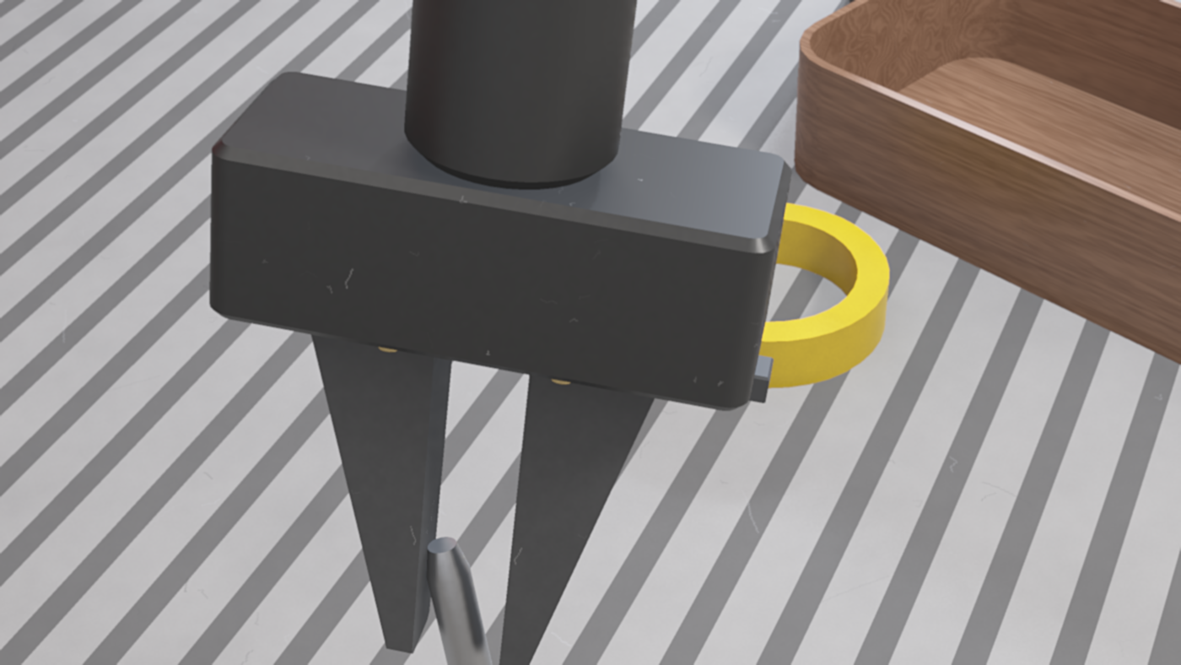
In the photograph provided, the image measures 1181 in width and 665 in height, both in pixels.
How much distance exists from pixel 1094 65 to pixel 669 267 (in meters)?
0.661

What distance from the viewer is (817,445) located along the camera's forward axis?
762mm

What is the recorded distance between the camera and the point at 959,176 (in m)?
0.839

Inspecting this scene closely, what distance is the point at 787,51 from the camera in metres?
1.016

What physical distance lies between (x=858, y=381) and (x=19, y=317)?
360mm

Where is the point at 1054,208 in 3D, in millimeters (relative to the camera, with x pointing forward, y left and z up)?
(809, -193, 52)

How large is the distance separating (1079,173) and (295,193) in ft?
1.665

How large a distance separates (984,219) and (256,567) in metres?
0.346

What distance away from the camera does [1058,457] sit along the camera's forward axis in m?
0.752

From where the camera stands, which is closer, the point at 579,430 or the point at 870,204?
the point at 579,430

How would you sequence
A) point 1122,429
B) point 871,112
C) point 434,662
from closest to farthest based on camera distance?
1. point 434,662
2. point 1122,429
3. point 871,112

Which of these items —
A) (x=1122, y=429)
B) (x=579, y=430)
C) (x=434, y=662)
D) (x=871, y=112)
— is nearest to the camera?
(x=579, y=430)

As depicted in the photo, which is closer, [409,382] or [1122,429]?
[409,382]

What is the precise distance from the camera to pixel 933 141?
2.760 feet

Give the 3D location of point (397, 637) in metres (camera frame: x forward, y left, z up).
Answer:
(0.419, 0.041, -0.066)

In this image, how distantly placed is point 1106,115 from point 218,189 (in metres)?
0.677

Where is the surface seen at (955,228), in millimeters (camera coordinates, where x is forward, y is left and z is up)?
(855, -160, 46)

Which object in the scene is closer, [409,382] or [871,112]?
[409,382]

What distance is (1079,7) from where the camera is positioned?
0.948 metres

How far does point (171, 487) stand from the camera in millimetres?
751

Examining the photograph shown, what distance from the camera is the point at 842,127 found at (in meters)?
0.878

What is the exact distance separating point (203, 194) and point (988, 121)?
1.245 feet

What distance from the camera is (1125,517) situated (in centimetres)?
72.4
